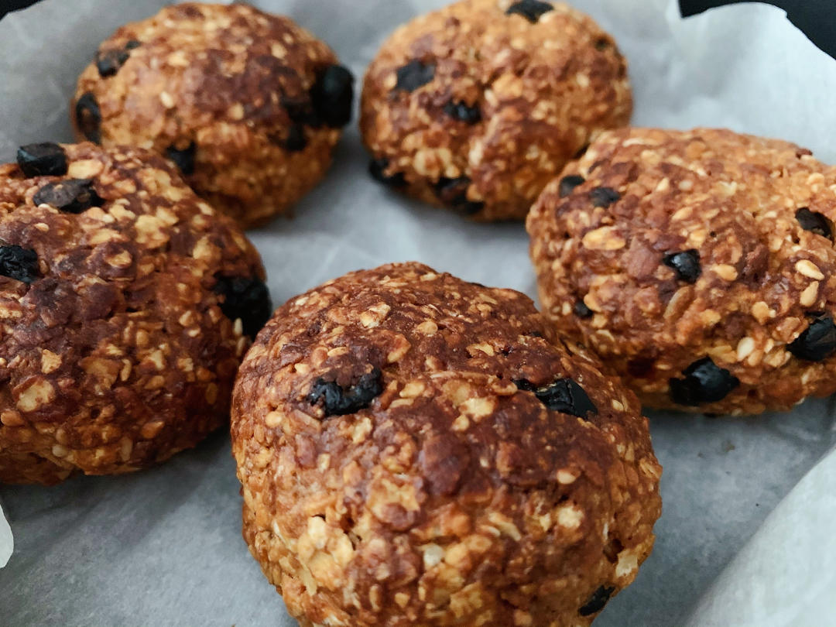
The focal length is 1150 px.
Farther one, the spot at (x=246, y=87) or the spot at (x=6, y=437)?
The spot at (x=246, y=87).
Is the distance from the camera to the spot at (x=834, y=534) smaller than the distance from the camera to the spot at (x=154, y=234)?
Yes.
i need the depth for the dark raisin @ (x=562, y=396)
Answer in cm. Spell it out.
Seventeen centimetres.
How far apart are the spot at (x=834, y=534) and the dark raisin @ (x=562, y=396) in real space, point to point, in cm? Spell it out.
Four centimetres.
